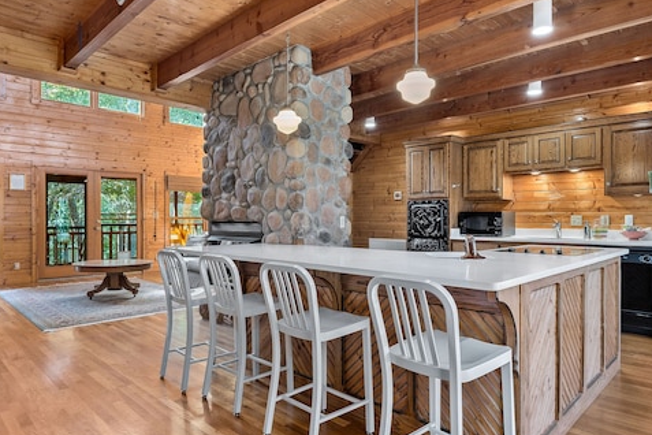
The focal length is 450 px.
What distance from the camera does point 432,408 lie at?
6.77 ft

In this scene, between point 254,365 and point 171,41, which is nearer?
point 254,365

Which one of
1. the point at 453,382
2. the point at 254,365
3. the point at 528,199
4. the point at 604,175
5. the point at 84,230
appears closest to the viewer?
the point at 453,382

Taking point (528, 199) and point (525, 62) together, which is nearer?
point (525, 62)

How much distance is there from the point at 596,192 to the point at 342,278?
414 centimetres

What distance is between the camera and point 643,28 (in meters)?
3.87

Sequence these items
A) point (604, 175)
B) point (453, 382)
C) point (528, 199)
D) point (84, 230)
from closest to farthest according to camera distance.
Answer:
point (453, 382) → point (604, 175) → point (528, 199) → point (84, 230)

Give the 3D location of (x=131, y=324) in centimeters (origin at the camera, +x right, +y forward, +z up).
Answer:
(-207, 471, -114)

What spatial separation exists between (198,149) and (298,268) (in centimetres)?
816

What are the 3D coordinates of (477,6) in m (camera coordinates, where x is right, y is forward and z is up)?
(1.02, 3.02, 1.42)

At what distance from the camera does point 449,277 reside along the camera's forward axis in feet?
6.13

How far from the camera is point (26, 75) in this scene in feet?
14.1

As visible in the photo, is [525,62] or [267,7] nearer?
[267,7]

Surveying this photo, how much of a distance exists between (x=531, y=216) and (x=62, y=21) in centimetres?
564

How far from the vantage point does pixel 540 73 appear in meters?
4.48

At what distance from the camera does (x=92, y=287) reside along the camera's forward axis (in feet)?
22.8

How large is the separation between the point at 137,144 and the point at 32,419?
7.00m

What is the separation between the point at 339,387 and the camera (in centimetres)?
279

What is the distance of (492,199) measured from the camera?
19.5ft

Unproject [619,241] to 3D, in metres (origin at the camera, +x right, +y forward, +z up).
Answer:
(3.04, 4.66, -0.25)

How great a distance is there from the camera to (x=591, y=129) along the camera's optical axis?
504 centimetres

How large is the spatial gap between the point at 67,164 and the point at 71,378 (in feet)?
18.9

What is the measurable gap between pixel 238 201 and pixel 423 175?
2.84m
